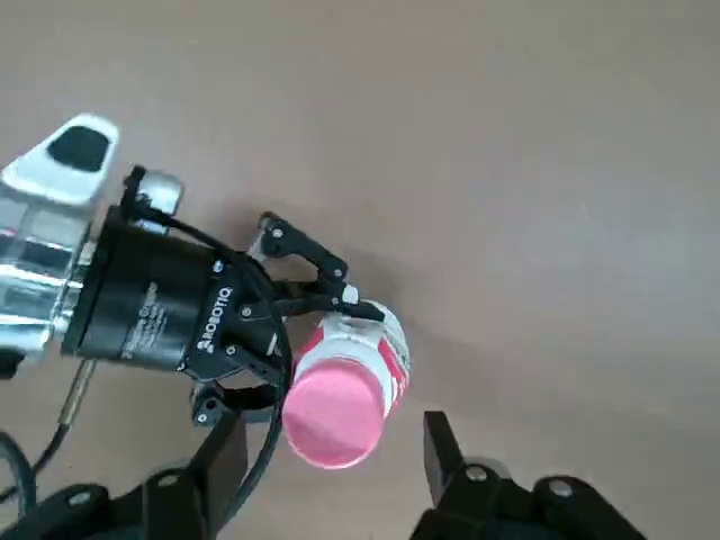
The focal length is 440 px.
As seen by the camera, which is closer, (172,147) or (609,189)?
(609,189)

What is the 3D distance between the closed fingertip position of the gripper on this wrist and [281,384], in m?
0.07

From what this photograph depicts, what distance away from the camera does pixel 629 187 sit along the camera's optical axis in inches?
13.63

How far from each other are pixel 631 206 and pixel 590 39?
0.14m

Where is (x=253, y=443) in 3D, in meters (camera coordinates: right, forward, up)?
(-0.093, 0.372, -0.147)

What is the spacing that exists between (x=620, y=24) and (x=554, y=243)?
7.10 inches

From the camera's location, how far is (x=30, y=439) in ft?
1.27

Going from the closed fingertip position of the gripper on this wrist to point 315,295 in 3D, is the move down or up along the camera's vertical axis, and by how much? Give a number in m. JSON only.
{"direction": "up", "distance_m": 0.041}

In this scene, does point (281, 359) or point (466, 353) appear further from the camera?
point (466, 353)

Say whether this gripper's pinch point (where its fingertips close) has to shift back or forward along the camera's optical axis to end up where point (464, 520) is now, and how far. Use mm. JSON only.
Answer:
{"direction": "back", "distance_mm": 75}

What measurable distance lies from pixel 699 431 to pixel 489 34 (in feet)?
1.19

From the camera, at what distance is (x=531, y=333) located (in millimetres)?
356

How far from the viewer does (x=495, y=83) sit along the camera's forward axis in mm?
350

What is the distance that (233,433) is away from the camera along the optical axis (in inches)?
5.19

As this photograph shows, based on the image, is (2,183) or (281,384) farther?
(281,384)

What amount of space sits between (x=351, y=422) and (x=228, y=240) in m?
0.24

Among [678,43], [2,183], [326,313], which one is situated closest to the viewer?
[2,183]

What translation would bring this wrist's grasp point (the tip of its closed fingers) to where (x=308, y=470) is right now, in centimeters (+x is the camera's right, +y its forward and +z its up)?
(-3.7, 21.8, -11.7)

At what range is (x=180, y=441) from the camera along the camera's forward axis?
37.9 cm

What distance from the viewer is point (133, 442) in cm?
38.2

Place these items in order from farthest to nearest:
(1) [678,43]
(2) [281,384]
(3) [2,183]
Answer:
(1) [678,43] → (2) [281,384] → (3) [2,183]

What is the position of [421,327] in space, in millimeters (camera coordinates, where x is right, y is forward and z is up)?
(49, 362, -46)

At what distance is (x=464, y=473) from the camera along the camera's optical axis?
0.340 ft

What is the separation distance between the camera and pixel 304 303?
248mm

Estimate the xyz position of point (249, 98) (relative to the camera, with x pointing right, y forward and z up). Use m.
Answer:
(-0.095, 0.365, 0.146)

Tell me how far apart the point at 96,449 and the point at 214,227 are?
8.89 inches

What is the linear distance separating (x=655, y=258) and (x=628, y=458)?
6.51 inches
